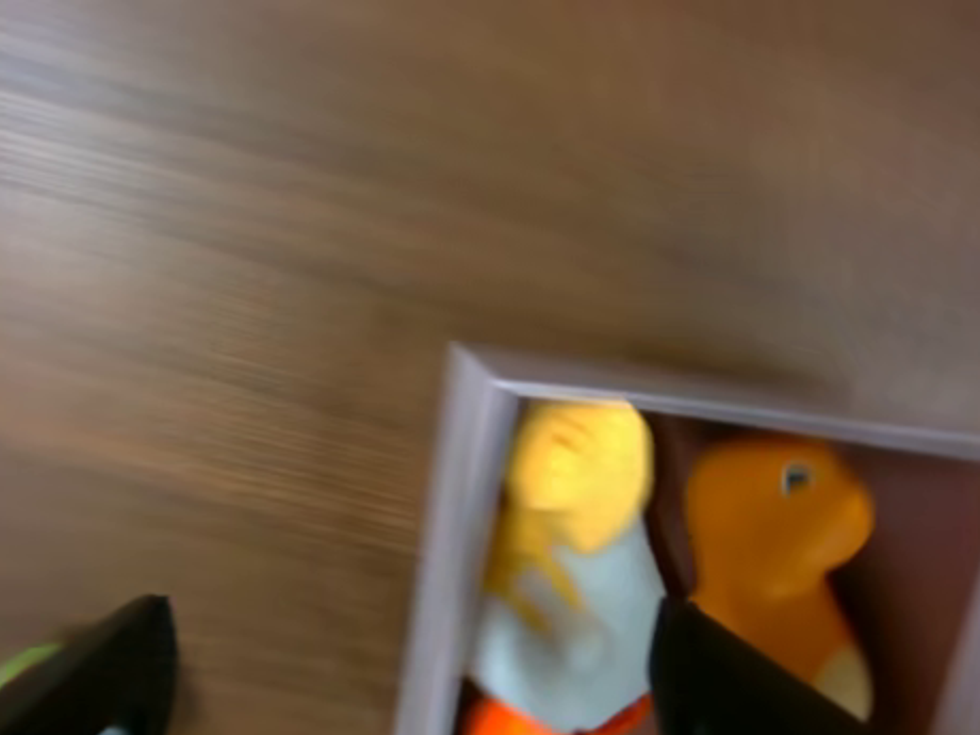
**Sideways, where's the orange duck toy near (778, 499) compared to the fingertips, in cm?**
13.7 right

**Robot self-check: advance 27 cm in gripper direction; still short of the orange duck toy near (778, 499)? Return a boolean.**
False

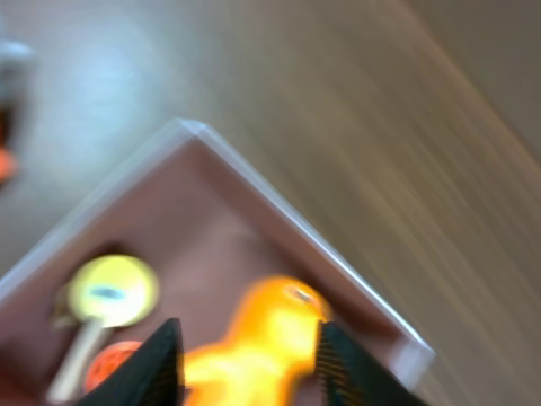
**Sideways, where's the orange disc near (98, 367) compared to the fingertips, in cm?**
10.8 left

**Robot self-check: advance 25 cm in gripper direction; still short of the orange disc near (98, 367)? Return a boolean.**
False

